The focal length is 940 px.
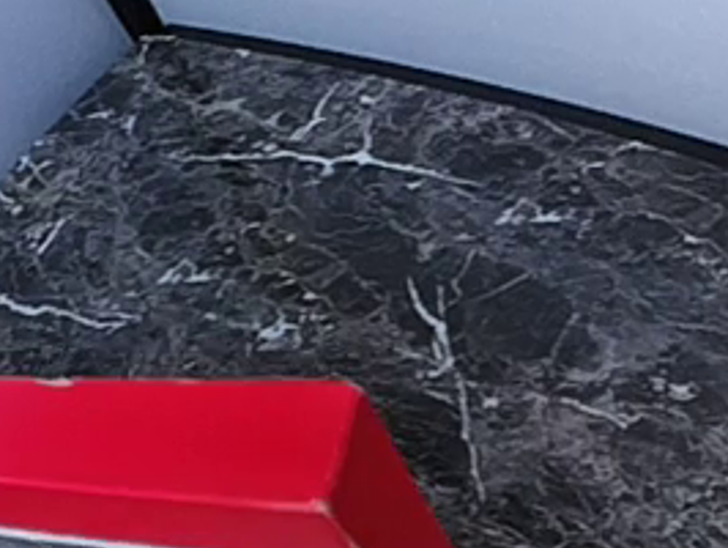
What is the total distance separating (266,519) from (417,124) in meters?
0.601

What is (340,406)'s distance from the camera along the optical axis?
12.5 centimetres

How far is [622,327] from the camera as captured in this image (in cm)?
53.5

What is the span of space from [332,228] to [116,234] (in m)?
0.193

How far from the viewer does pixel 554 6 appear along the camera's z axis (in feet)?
2.051

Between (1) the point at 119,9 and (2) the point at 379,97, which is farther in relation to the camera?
(1) the point at 119,9

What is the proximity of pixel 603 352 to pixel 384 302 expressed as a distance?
14.7cm

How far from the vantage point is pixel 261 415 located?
12.8 cm

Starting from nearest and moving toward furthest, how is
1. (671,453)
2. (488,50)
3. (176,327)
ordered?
(671,453) → (176,327) → (488,50)

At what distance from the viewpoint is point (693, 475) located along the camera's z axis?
0.462m

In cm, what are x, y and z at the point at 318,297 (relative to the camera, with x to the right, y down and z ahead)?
(-3.0, 1.5, 62.2)

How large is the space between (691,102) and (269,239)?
1.024ft

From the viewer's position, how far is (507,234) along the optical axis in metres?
0.608

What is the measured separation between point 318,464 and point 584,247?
19.09 inches

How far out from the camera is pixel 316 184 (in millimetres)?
696

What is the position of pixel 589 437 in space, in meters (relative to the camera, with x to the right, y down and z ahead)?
(0.124, 0.087, 0.496)

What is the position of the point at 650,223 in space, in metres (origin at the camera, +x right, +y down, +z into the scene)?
(0.181, -0.034, 0.578)

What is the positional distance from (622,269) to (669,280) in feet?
0.099

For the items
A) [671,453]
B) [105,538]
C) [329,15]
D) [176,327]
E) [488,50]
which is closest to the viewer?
[105,538]

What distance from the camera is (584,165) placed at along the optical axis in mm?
627

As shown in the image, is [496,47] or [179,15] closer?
[496,47]

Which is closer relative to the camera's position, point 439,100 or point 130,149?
point 439,100

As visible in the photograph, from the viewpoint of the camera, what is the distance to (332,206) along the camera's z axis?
2.213 ft
